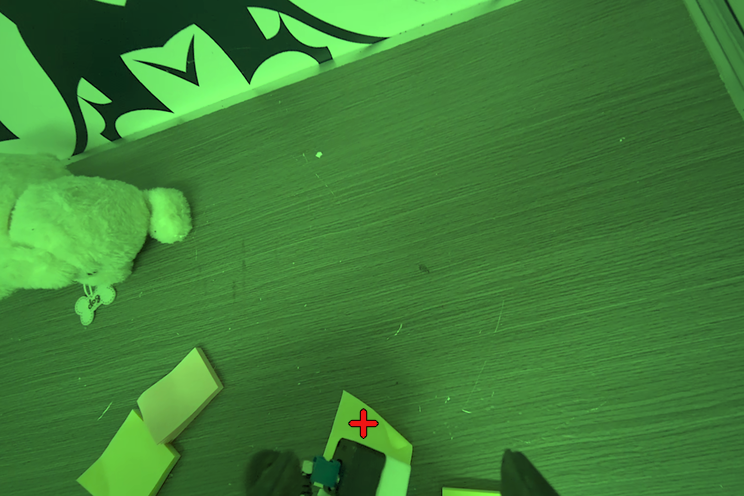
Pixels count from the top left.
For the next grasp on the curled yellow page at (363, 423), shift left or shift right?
left
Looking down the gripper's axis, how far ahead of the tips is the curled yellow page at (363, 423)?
14.7 cm
